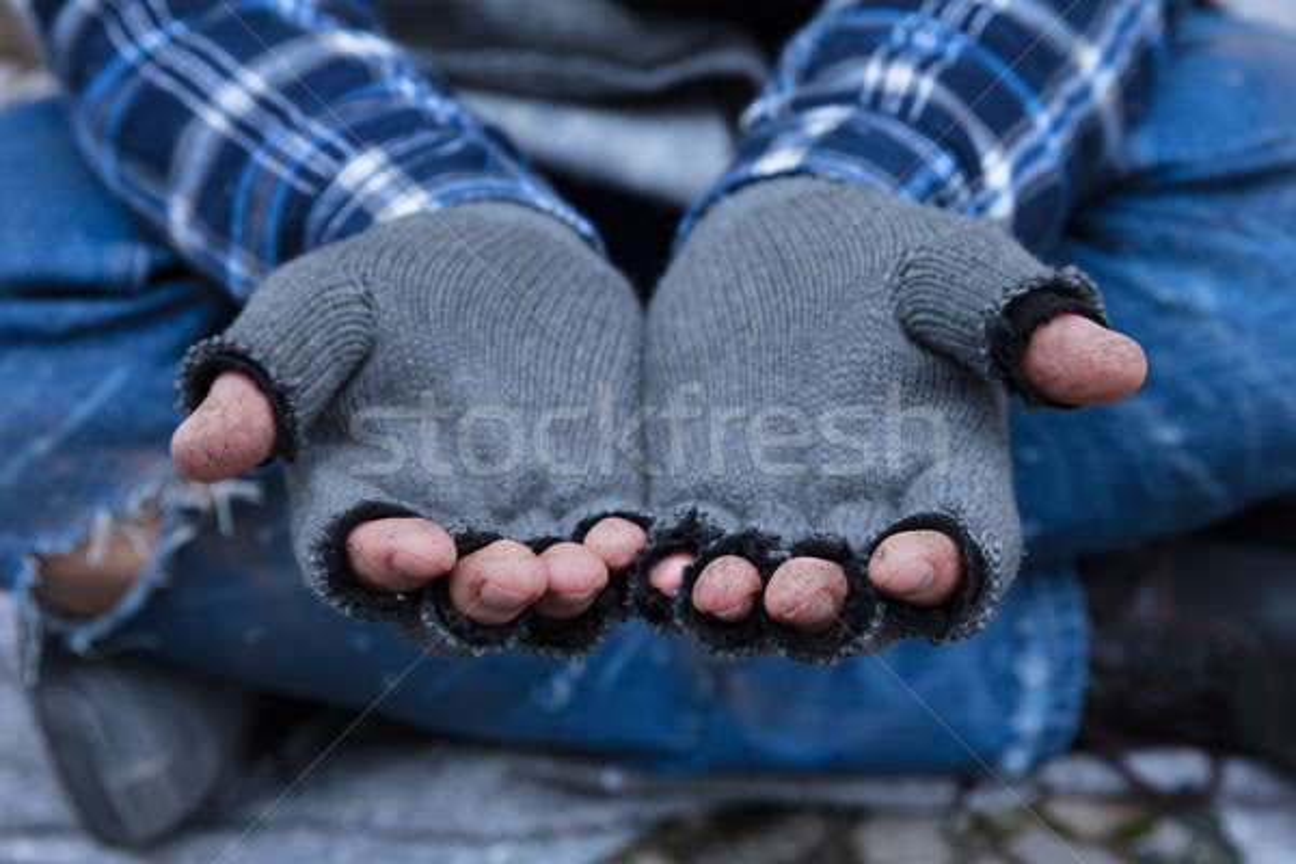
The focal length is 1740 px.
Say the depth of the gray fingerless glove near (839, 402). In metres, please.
0.476 metres

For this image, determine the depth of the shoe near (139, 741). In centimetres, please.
66.1 centimetres

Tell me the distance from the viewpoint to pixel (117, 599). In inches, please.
25.1 inches

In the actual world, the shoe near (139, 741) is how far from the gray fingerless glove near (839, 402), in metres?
0.332 metres

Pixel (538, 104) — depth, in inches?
26.1 inches

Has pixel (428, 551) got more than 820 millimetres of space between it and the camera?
no

